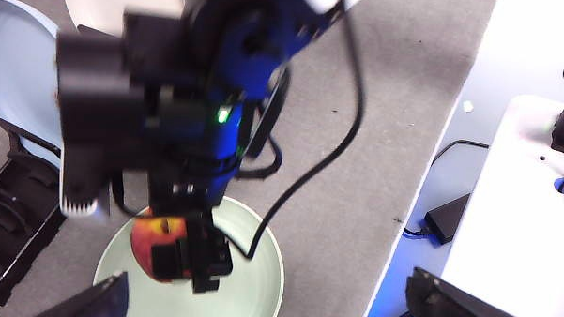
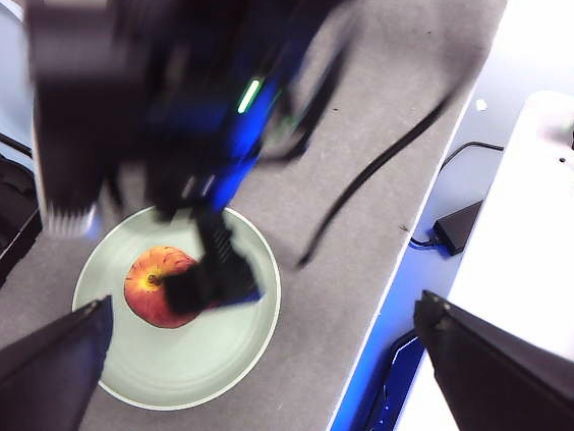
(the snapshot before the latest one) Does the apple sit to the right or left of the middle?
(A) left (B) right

(A)

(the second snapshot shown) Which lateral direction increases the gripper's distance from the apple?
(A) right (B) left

(A)

